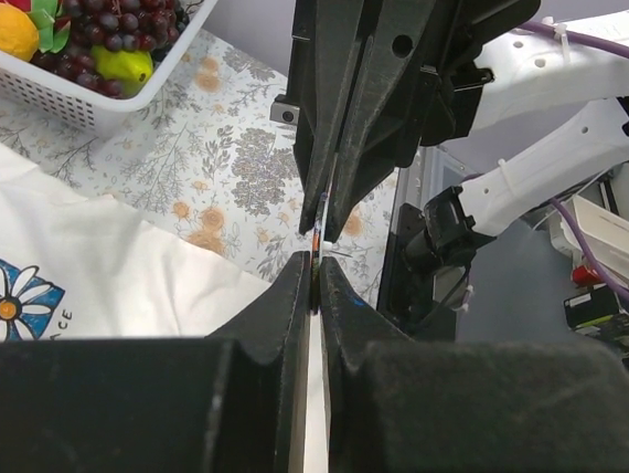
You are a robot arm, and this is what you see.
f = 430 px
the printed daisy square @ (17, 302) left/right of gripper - left
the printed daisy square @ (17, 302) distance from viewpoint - 389 millimeters
